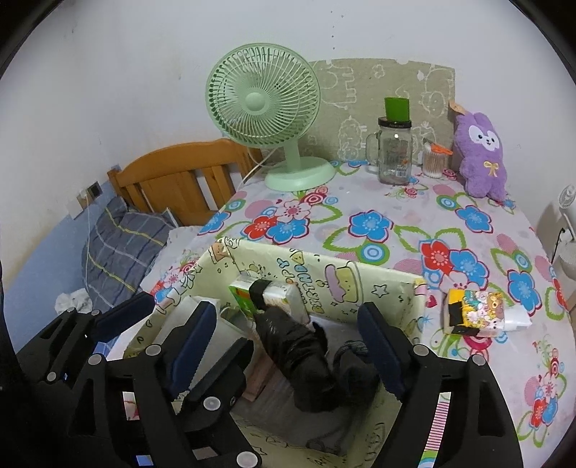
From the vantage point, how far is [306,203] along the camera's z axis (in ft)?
1.39

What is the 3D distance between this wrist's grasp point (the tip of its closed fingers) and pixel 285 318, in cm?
5.6

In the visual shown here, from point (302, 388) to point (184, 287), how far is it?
0.428 ft

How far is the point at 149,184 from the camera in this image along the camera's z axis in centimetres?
84.7

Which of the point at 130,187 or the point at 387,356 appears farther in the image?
the point at 130,187

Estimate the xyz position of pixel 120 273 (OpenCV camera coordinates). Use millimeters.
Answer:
(-646, 104, 682)

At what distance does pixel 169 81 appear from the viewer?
1.691 ft

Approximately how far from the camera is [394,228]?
1.059 ft

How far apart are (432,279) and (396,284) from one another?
13.9 cm

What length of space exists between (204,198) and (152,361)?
846 mm

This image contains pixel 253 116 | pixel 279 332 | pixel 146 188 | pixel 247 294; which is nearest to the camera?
pixel 279 332

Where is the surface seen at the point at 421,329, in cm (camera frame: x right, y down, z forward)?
(8.3, 5.1, 11.1)

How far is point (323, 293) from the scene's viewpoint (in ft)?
0.63

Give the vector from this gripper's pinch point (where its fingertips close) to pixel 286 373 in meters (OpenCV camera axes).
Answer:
(-0.001, 0.052, 0.008)

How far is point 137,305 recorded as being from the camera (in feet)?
0.41

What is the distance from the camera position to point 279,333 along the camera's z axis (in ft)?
0.55

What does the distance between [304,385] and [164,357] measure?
8.8cm

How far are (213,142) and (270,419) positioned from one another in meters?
0.70

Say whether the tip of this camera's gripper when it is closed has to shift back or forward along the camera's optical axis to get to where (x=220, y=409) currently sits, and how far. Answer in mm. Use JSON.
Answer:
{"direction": "back", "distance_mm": 63}

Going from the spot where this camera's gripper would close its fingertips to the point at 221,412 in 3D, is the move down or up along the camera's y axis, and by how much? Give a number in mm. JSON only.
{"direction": "down", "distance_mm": 27}

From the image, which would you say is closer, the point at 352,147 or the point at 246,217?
the point at 246,217

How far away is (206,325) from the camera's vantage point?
3.73 inches

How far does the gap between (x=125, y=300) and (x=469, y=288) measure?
36.95 inches

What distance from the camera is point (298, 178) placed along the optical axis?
468 millimetres

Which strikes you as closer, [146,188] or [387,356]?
[387,356]

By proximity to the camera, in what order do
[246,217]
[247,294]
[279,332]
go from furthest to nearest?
[246,217]
[247,294]
[279,332]

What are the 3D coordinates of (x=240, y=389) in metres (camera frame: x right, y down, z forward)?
(-0.020, 0.064, 0.083)
